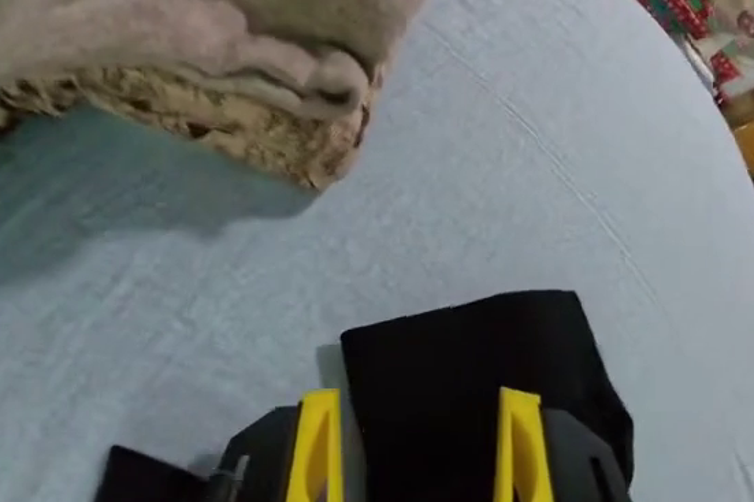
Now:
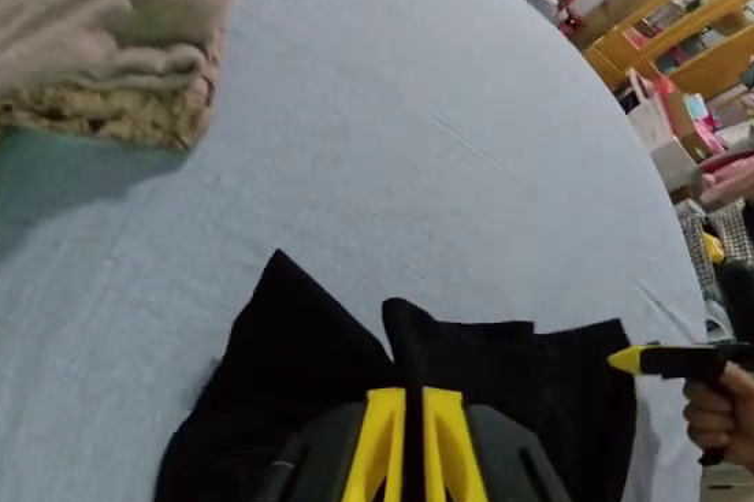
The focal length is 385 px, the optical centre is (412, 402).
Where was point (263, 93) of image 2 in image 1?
[420, 136]
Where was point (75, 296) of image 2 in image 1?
[132, 355]
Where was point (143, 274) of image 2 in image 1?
[220, 352]
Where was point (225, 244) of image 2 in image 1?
[330, 339]
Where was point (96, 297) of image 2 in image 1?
[157, 365]
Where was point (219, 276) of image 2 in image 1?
[314, 381]
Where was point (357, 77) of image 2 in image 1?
[531, 144]
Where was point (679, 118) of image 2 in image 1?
out of view
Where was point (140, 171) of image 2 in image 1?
[245, 204]
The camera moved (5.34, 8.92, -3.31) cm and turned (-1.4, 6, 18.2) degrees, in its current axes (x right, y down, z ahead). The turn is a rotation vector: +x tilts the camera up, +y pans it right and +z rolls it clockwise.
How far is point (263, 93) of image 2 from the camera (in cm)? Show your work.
In image 1: (420, 136)
Lens distortion: too large to triangulate
Depth by eye ≈ 25.9 cm
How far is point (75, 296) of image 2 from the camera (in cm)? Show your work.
In image 1: (132, 355)
Lens distortion: too large to triangulate
Depth by eye ≈ 18.6 cm
